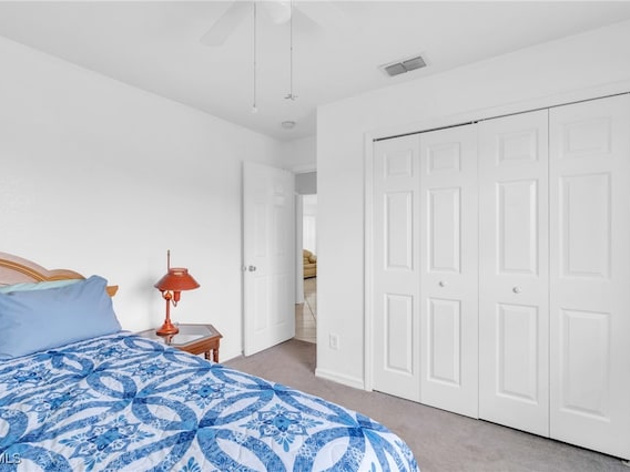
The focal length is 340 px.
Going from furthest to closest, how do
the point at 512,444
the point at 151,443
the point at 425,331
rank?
1. the point at 425,331
2. the point at 512,444
3. the point at 151,443

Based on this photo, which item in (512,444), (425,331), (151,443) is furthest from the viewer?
(425,331)

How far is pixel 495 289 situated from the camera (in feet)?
7.60

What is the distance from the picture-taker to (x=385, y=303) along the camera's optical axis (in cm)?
275

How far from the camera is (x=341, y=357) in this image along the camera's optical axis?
296 centimetres

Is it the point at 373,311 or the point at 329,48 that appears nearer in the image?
the point at 329,48

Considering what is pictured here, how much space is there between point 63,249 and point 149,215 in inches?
26.1

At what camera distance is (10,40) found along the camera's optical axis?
1967 millimetres

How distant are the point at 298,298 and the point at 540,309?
4383mm

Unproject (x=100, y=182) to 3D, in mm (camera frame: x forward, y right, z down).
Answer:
(2391, -1543, -386)

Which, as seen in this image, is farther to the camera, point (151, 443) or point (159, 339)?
point (159, 339)

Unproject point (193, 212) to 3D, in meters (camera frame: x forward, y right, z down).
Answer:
(3.06, -1.11, -0.22)

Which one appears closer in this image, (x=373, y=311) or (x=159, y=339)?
(x=159, y=339)

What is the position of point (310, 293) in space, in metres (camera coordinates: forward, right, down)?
(7.53, -0.12, 1.25)

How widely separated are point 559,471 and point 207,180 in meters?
3.19

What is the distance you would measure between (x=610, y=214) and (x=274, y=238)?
281 cm

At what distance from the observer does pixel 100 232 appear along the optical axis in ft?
7.83

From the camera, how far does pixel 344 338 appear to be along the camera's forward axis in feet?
9.66

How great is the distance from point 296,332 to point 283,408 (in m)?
3.33

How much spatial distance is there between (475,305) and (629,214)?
960mm

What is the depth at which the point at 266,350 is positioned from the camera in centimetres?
368

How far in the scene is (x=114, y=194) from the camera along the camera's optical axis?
2.47 m

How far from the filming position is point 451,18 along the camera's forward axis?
74.8 inches
